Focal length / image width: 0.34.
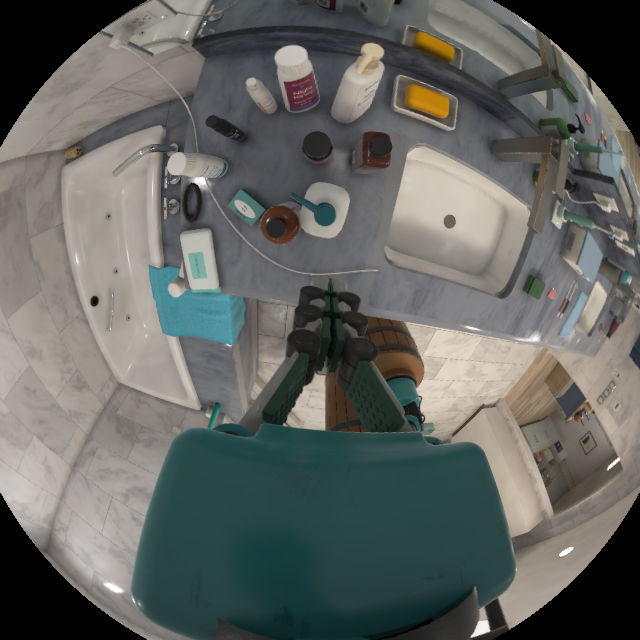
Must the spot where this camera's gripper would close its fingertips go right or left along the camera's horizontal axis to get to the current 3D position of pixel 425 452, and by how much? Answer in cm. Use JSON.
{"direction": "right", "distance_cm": 2.0}

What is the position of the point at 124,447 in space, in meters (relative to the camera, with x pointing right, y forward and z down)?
(-1.342, 0.886, 0.875)

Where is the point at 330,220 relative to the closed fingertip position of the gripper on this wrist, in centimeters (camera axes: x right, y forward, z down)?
(0.7, 9.3, -10.6)

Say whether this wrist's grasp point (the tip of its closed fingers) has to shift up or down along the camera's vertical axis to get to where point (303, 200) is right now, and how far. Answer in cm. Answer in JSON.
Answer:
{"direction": "up", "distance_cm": 12.8}

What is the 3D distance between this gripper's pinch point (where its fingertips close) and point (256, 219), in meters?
0.373

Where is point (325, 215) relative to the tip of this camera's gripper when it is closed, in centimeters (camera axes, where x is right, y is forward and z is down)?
(0.1, 9.0, -11.1)

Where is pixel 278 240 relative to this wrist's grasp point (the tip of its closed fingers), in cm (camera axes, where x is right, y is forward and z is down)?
(-7.2, 18.2, -11.5)

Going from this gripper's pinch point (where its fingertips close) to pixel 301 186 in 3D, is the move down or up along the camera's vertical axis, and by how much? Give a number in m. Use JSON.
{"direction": "up", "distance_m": 0.272}

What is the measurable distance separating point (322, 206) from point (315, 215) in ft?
0.045

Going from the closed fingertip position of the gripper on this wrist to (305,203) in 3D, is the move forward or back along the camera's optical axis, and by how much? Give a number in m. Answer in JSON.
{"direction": "forward", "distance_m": 0.083}

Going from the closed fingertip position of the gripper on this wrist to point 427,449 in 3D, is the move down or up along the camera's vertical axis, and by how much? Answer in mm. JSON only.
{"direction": "down", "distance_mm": 44}

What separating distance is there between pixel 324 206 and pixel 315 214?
0.047 ft

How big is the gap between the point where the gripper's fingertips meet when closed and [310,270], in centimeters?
38.2

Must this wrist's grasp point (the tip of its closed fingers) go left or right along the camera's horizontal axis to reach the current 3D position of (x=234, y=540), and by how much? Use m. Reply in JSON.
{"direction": "left", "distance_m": 0.019}

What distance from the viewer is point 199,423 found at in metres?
1.246

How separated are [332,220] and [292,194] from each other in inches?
2.30

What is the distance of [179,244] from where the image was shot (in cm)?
72.6

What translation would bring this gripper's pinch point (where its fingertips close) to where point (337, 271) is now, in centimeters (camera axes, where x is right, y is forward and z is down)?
(3.7, 36.7, -10.4)

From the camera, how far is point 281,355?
1.818 meters

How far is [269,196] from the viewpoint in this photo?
1.369 ft
